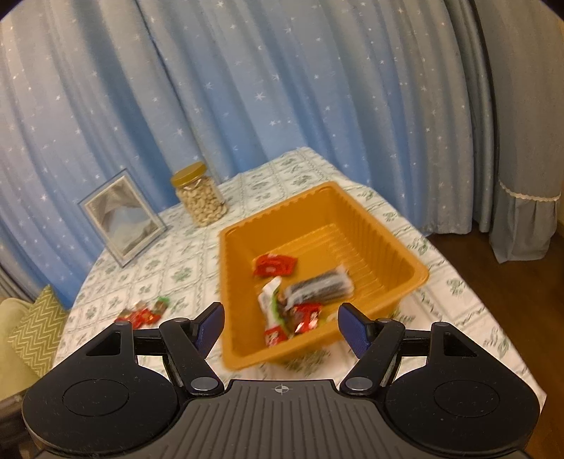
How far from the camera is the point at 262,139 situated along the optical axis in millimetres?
849

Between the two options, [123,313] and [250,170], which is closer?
[123,313]

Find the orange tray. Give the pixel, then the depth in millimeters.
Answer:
(398, 254), 254 millimeters

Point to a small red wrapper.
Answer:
[307, 314]

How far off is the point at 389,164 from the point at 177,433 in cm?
104.4

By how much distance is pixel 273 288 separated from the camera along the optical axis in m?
0.344

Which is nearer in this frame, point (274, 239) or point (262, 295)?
point (262, 295)

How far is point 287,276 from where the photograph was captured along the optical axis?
390mm

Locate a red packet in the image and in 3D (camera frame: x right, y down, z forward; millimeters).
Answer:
(274, 265), at (-9, 31, 390)

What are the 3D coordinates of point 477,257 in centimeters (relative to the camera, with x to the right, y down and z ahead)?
(101.1, 6.7, 108.1)

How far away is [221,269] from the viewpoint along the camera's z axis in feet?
1.169

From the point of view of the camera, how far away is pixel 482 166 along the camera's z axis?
953 mm

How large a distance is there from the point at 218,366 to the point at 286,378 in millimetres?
96

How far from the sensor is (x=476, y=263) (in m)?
1.058

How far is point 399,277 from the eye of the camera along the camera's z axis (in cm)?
26.2

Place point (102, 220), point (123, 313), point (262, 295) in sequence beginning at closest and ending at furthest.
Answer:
point (262, 295) → point (123, 313) → point (102, 220)

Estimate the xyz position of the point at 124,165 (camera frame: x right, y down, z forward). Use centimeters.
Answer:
(-56.4, -28.5, 80.4)

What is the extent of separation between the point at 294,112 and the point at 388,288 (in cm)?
69.9

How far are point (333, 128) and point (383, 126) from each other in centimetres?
19.0

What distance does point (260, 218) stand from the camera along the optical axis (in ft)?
1.424
